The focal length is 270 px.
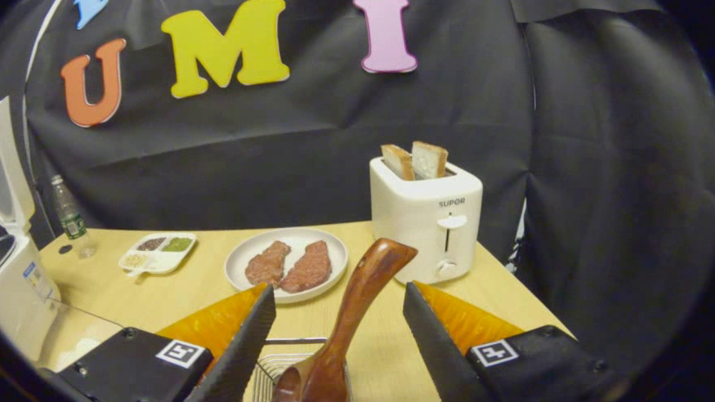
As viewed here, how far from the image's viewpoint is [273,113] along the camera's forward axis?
63.9cm

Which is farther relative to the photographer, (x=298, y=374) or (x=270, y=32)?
(x=270, y=32)

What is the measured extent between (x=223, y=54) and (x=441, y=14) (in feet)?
2.151

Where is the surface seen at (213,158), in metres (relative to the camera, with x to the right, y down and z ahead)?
(-0.405, -0.134, 0.655)

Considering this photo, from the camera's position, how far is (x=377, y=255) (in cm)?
16.0

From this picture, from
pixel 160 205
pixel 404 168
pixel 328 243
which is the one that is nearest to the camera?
pixel 404 168

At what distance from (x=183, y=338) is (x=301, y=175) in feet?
2.183

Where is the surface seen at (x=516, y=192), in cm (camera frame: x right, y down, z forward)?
(55.0, -2.4, 79.0)

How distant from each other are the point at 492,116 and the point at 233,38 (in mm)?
799

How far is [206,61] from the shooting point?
20.95 inches

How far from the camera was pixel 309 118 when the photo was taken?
2.167 ft

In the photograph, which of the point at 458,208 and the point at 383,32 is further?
the point at 383,32

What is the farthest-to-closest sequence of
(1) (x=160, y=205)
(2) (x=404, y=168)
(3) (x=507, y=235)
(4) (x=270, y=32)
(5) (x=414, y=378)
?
(3) (x=507, y=235) > (1) (x=160, y=205) > (4) (x=270, y=32) > (2) (x=404, y=168) > (5) (x=414, y=378)

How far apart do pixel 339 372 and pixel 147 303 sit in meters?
0.354

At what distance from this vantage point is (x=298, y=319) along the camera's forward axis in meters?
0.302

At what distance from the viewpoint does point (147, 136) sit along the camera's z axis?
1.818 feet

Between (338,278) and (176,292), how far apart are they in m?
0.271

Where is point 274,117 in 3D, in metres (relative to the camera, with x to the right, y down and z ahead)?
(-0.221, -0.253, 0.644)

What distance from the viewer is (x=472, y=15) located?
22.31 inches

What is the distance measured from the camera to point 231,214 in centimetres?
73.1

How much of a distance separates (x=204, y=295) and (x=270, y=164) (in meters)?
0.457

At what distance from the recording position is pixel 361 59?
61.3cm

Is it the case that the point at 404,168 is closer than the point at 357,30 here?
Yes
